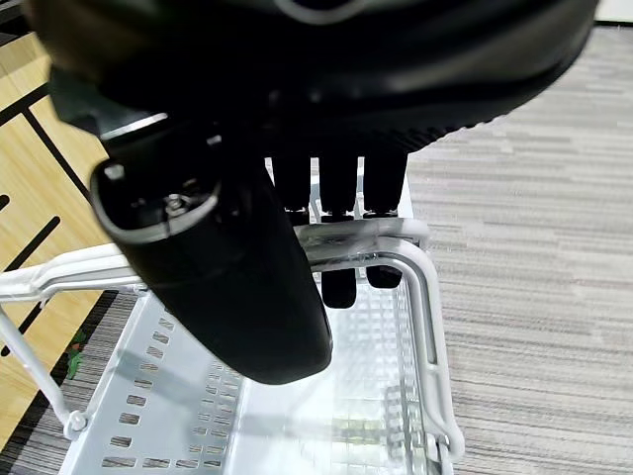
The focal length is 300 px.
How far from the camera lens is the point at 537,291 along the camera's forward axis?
2.353 ft

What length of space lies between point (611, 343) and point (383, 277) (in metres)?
0.799

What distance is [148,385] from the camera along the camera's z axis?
263 mm

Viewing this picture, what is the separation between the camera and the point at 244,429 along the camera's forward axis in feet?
1.147

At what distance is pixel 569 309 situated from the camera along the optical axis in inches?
26.86

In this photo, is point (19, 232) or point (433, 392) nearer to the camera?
point (433, 392)

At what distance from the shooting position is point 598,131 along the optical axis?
111.9cm

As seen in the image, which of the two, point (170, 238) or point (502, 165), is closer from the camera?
point (170, 238)

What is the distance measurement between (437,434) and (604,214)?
41.90 inches

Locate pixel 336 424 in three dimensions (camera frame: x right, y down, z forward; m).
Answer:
(0.024, 0.208, 0.352)

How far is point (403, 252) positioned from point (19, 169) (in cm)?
66.1

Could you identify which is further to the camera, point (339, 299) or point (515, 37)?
point (339, 299)

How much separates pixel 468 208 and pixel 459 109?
3.208ft

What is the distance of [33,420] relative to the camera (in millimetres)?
586

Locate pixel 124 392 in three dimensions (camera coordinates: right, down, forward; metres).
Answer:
(-0.157, 0.118, 0.243)

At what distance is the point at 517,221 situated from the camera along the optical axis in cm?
86.9

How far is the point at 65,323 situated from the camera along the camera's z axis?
594mm
